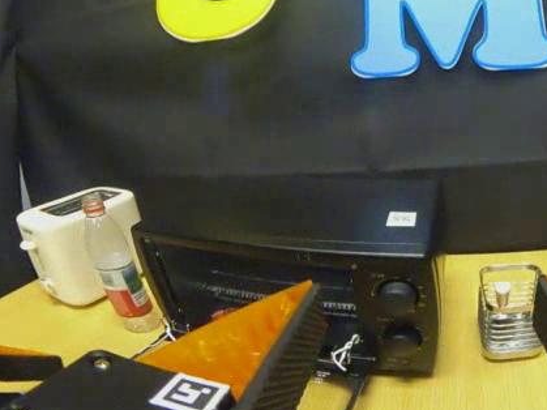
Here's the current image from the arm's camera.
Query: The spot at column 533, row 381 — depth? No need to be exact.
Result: 14 in
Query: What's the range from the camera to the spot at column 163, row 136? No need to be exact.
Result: 33 in
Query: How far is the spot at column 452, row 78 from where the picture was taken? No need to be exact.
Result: 23 in
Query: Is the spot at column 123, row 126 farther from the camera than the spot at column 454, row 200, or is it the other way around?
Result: the spot at column 123, row 126
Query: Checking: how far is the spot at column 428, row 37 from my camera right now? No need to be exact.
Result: 23 in
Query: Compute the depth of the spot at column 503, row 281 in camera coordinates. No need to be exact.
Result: 18 in
